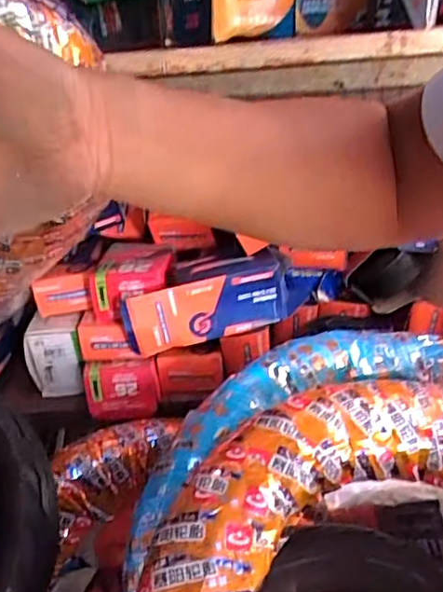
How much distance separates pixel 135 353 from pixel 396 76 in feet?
1.26

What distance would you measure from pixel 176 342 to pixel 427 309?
0.978ft

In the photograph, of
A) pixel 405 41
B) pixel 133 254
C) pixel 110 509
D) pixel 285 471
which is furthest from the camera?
pixel 133 254

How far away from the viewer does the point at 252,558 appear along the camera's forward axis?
0.40 meters

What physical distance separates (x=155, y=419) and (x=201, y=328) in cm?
11.6

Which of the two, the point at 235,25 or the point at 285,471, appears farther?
the point at 235,25

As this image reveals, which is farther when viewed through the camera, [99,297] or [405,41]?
[99,297]

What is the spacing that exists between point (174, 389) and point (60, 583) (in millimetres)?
271

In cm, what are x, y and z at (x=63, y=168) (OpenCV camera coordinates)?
(-7.3, -5.8, 27.0)

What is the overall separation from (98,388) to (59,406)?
0.07 metres

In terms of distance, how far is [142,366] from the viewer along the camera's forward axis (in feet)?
2.20

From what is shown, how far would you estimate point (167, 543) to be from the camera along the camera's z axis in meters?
0.41

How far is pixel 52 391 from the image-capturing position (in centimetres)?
70.0

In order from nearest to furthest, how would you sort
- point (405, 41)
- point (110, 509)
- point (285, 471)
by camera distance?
point (285, 471), point (405, 41), point (110, 509)

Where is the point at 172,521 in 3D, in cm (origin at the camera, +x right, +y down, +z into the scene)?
(-3.8, 17.3, 42.8)

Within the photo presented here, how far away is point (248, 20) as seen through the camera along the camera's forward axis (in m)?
0.52

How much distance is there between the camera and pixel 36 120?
0.25 metres

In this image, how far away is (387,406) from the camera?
19.60 inches

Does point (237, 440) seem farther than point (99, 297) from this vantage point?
No

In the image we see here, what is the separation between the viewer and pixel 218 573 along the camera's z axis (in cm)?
39.1

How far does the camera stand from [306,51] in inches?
19.94

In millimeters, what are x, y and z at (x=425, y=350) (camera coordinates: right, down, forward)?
(205, 56, 585)

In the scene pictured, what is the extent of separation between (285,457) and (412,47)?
0.35m
